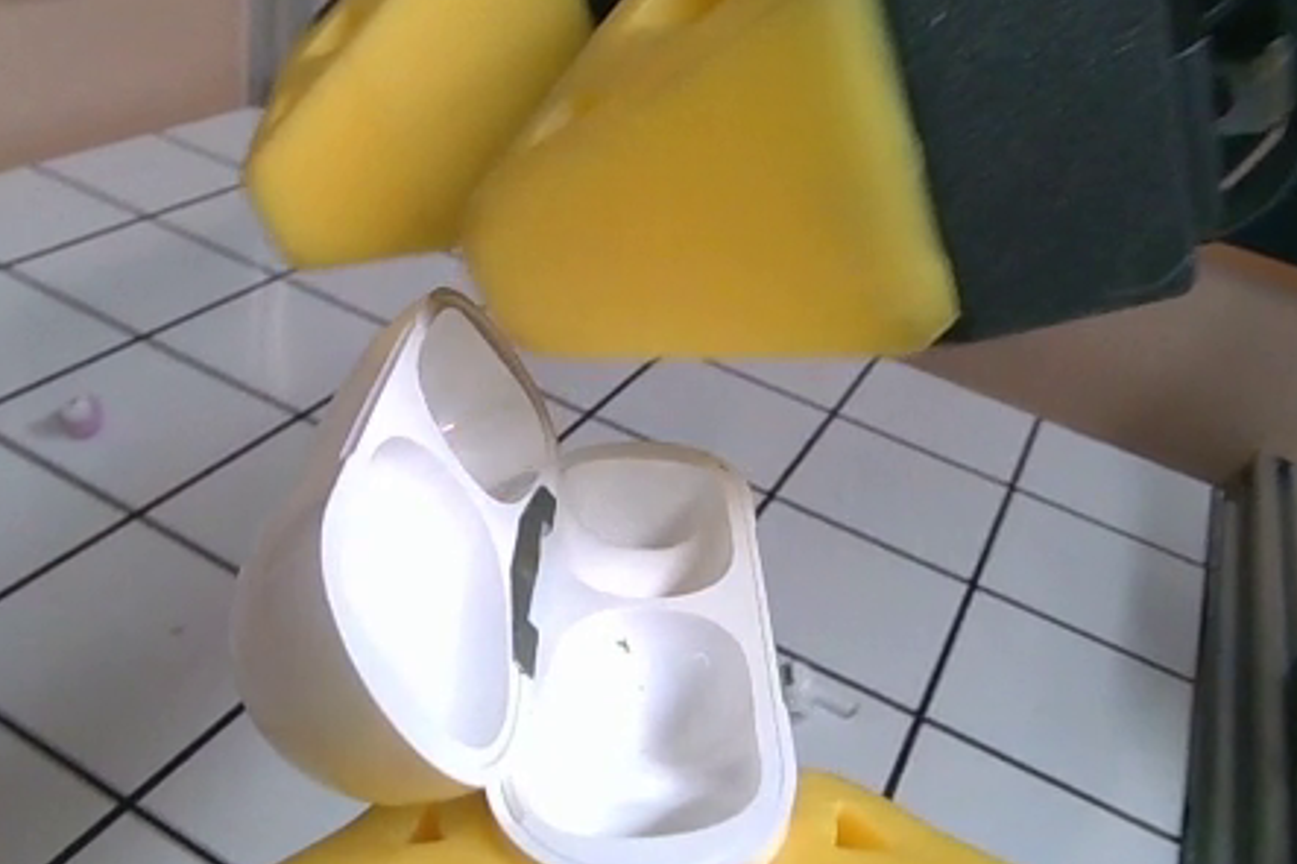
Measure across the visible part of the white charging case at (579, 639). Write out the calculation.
True size ≈ 3.8 cm
Endpoints: (296, 488), (792, 753)
Size in pixels = √((792 - 296)² + (753 - 488)²) = 562 px
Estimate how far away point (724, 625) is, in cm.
8.8
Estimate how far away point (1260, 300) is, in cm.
66.1
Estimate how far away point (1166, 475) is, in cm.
64.3
